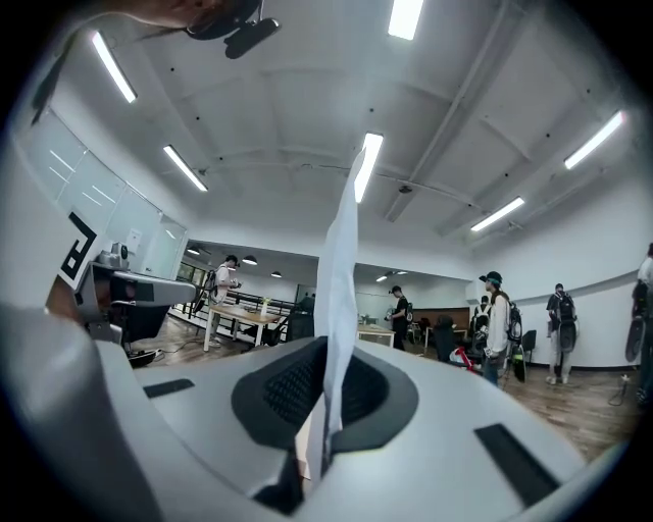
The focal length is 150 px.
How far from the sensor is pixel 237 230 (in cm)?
347.3

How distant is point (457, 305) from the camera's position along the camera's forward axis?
3889 mm

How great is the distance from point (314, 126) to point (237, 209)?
9.410 ft

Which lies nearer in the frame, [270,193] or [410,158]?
[410,158]

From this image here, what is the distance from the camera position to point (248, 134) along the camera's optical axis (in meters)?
2.148

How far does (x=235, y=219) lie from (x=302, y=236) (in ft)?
6.203

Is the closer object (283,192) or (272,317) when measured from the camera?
(272,317)

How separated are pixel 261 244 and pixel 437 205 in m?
4.117

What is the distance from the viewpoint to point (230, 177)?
10.249 feet

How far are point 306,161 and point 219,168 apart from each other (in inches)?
64.71

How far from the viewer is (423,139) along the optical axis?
5.864 feet

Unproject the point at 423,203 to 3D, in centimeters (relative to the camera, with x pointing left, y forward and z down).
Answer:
(-210.8, 302.8, -131.4)

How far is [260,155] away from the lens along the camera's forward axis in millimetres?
2629

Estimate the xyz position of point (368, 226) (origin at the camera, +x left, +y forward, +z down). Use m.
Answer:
(-0.946, 3.635, -0.852)

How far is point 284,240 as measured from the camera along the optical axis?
3.450 m

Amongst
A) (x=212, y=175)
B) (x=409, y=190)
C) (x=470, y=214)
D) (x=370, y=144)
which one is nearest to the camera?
(x=370, y=144)

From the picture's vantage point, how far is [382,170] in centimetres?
259.7

